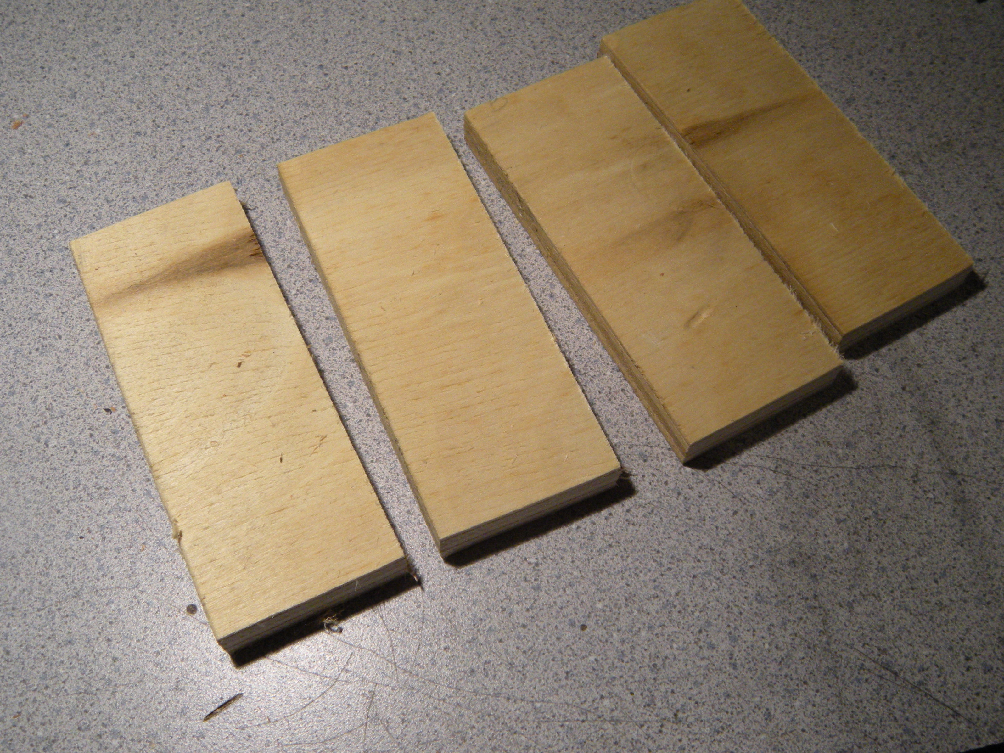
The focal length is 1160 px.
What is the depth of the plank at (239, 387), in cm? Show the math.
Edge pixels: (135, 215), (316, 614)
Actual size ≈ 11.0 cm
Size in the image = √((316 - 135)² + (614 - 215)²) = 438 px
Depth = focal length × actual size / size in the image = 1160 × 11.0 / 438 = 29.1 cm
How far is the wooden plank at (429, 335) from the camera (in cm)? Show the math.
Edge pixels: (368, 135), (535, 519)
Actual size ≈ 10.9 cm
Size in the image = √((535 - 368)² + (519 - 135)²) = 419 px
Depth = focal length × actual size / size in the image = 1160 × 10.9 / 419 = 30.2 cm
